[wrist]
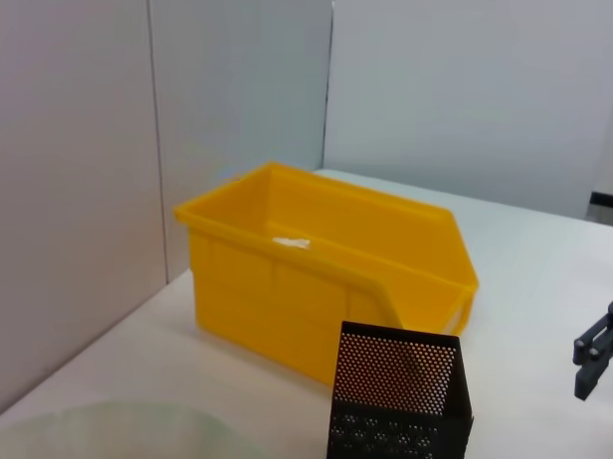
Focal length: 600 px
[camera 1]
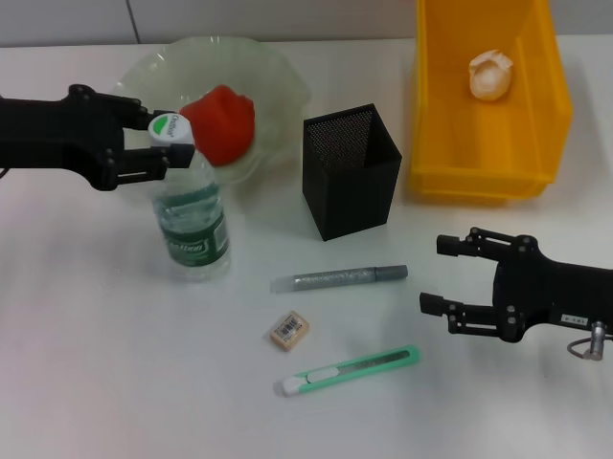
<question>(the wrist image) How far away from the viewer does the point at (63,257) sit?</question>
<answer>Its depth is about 47 cm.</answer>
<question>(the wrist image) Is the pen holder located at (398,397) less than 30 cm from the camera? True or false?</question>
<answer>False.</answer>
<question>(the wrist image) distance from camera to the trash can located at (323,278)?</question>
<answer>It's roughly 43 cm from the lens.</answer>
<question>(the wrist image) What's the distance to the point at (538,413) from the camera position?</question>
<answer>The point at (538,413) sits about 47 cm away.</answer>
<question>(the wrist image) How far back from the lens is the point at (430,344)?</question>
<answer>Approximately 37 cm.</answer>
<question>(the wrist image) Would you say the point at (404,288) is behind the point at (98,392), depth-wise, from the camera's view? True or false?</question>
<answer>True.</answer>
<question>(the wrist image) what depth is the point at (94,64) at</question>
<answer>Roughly 45 cm from the viewpoint.</answer>
